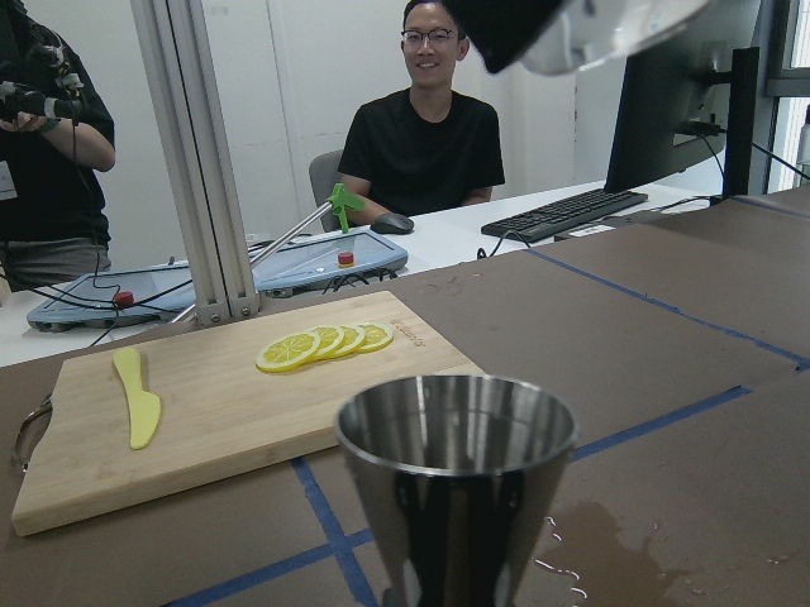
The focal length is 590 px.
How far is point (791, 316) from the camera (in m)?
0.552
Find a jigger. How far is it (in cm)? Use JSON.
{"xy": [457, 458], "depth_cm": 14.2}
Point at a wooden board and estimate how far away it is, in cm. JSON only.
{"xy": [234, 417], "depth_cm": 43.2}
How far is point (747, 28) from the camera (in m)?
1.075
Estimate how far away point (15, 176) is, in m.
1.332
